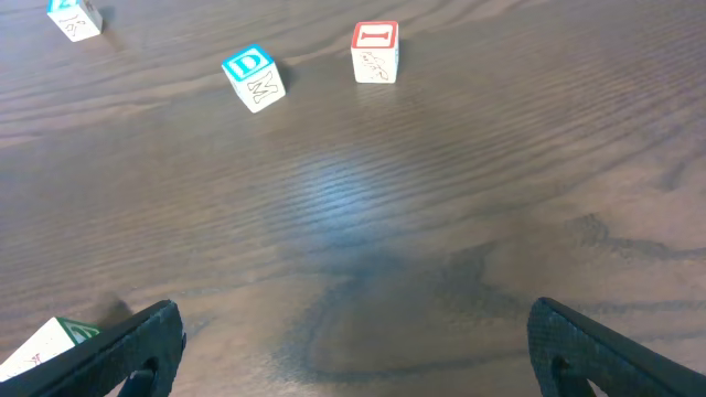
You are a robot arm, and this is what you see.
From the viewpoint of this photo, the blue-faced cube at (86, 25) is 0.340 m away.
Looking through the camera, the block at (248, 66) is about 0.247 m away.
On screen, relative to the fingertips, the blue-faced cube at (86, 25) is higher.
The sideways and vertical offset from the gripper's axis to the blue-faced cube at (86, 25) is 0.254 m left and 0.080 m up.
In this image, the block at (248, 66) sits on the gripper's left.
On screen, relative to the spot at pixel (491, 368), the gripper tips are higher.
